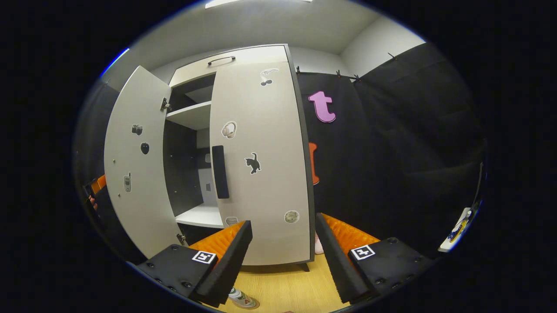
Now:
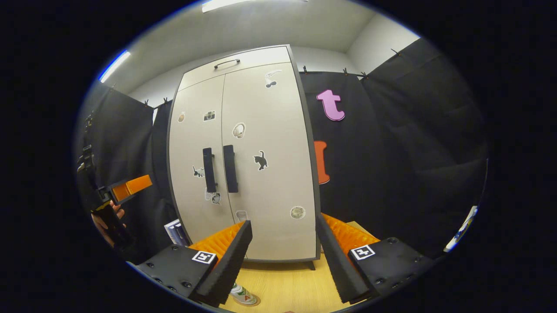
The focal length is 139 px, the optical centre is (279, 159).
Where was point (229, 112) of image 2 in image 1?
[220, 111]
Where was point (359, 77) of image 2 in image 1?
[352, 80]
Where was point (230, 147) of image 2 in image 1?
[220, 147]
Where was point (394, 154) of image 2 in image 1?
[384, 157]
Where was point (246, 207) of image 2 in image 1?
[237, 212]
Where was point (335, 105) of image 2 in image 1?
[327, 107]
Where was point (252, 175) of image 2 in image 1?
[244, 179]
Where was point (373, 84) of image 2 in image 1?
[365, 87]
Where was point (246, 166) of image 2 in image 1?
[237, 169]
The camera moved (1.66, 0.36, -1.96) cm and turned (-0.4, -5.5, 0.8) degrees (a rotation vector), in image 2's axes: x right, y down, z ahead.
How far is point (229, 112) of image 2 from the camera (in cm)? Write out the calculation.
Same point in image 1: (220, 111)
Lens distortion: too large to triangulate
Depth by eye ~ 37.4 cm
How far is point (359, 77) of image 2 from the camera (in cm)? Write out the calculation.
Same point in image 1: (352, 80)
Lens distortion: too large to triangulate
Depth by eye ~ 89.9 cm
